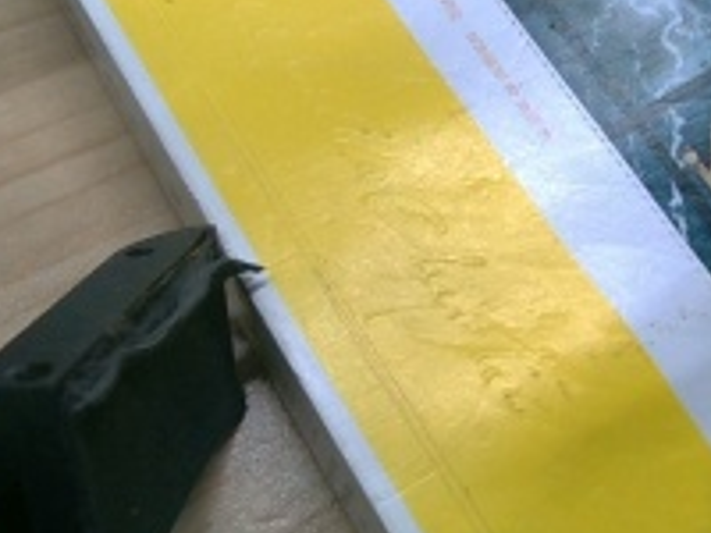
<question>Checking: how far is the surface at [627, 303] from the surface at [431, 332]? [centimeters]</question>
<answer>2.7</answer>
<question>The surface at [687, 381] is how far from the camera? [centimeters]</question>
<answer>9.4</answer>
<question>How far does the surface at [687, 381] sit from the surface at [250, 502]? [centimeters]</question>
<answer>5.7</answer>
<question>Estimate the camera's range to the surface at [627, 303]. [centimeters]</question>
<answer>9.9</answer>
<question>What distance separates the surface at [392, 179] from the surface at [218, 193]? [centimeters]</question>
<answer>2.3</answer>
